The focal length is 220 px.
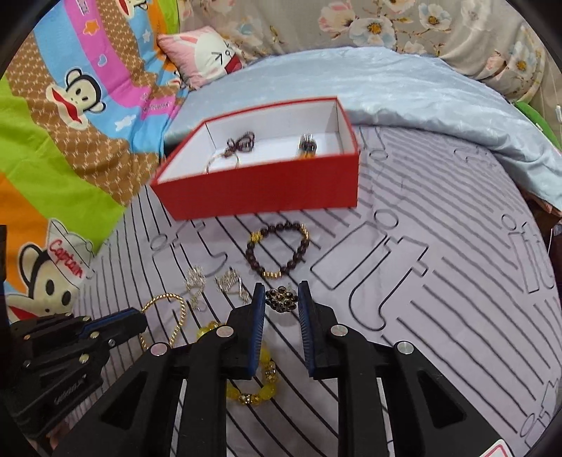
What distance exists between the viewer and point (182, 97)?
59.8cm

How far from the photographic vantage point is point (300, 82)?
45.4 centimetres

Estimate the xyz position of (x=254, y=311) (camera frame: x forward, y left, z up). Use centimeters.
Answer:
(9.4, 1.3, -3.4)

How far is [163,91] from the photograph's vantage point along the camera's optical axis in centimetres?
53.6

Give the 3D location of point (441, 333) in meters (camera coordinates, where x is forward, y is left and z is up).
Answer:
(0.124, -0.124, -0.076)

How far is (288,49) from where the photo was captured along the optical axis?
0.781 m

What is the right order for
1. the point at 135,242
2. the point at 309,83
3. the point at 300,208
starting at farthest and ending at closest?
the point at 309,83 → the point at 135,242 → the point at 300,208

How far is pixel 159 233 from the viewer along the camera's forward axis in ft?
0.844

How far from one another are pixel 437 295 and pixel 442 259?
3.6 centimetres

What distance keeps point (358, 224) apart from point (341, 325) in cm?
14.1

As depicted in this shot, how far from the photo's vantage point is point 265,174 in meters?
0.192

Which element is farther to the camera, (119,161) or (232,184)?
(119,161)

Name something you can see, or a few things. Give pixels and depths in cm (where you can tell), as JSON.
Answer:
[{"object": "light blue quilt", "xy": [403, 88], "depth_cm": 36.3}, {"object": "grey striped cloth", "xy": [439, 281], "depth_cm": 14.9}, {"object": "monkey-print blanket", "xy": [70, 105]}, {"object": "small dark flower brooch", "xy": [281, 298], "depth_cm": 12.8}]

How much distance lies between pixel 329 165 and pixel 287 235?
0.256ft

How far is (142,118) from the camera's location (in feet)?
1.467

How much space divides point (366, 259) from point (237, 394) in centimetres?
15.4

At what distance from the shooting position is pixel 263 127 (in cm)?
32.9
